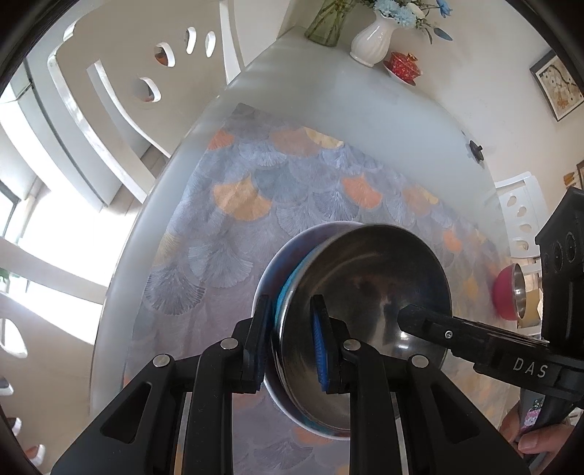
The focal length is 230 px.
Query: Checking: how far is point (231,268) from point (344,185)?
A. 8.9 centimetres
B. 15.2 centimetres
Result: B
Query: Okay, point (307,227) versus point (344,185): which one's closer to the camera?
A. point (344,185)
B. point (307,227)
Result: B
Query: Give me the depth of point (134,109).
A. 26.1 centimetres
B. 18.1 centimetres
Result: B
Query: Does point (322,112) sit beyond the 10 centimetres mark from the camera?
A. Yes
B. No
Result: A
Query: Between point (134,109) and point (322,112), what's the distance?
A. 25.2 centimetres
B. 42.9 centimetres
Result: A
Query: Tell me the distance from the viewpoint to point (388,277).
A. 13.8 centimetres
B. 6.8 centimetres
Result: A
